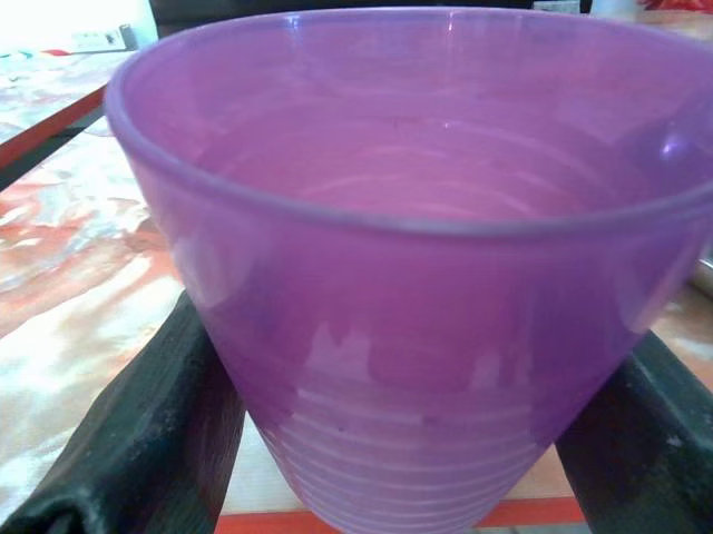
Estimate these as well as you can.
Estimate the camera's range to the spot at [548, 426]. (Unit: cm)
6

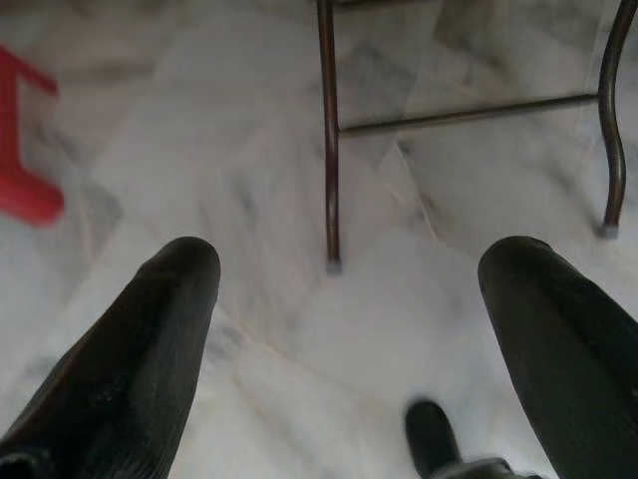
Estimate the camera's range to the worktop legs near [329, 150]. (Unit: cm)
63

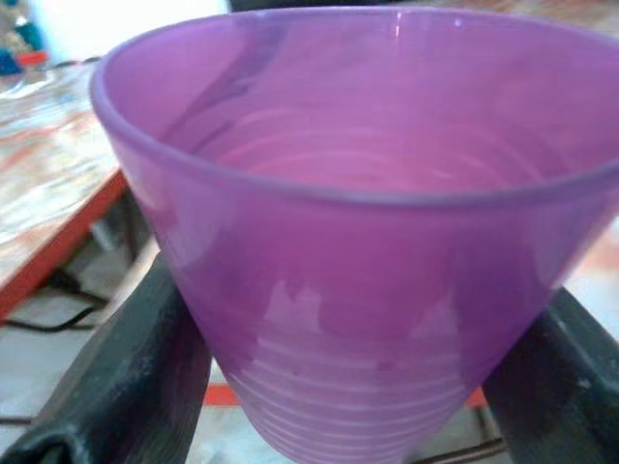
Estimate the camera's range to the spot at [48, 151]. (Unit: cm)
44

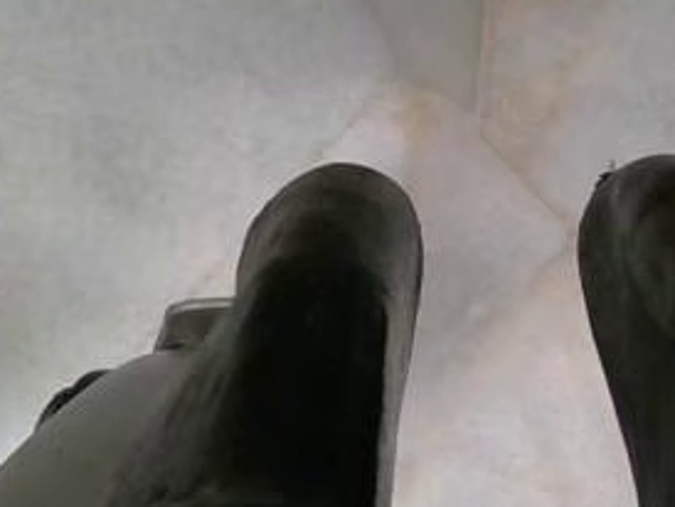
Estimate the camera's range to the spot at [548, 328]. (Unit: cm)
63

